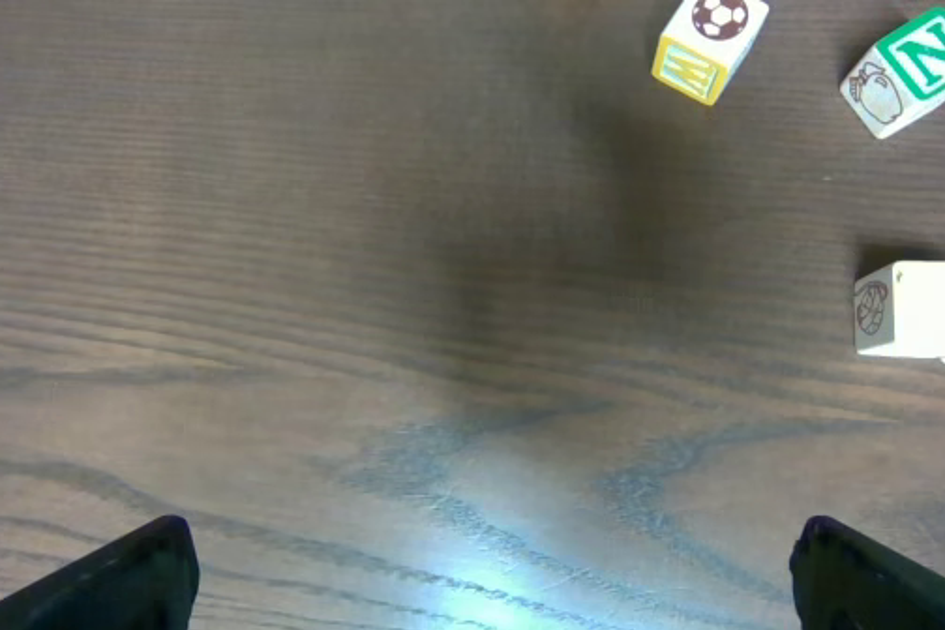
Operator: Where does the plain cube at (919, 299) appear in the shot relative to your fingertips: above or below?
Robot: Above
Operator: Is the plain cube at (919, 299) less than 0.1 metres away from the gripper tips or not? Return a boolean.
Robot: False
